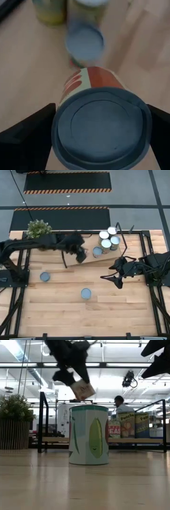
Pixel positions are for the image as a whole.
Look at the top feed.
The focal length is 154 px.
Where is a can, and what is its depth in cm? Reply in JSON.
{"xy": [99, 120], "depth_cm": 9.4}
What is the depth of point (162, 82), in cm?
36.1
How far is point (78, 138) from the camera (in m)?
0.09
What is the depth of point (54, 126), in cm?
8.8
